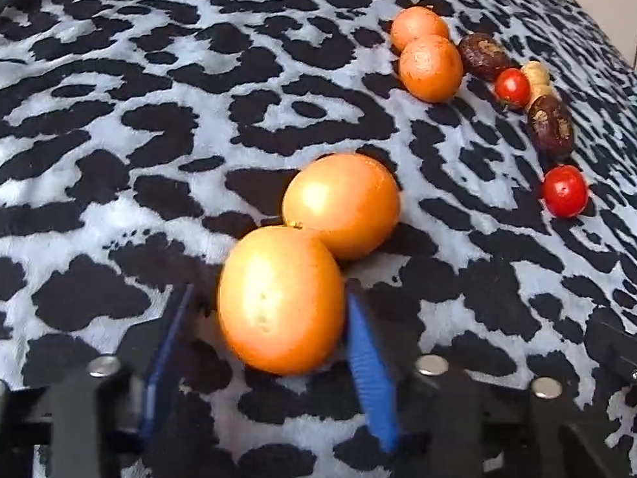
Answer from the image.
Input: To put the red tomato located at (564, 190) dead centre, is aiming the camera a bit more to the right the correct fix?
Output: Yes.
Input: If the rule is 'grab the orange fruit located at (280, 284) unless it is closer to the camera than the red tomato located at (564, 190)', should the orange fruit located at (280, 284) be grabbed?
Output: No.
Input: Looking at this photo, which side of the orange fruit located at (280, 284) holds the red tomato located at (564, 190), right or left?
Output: Right.
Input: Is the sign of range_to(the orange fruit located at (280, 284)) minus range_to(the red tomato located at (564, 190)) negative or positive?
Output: Negative.
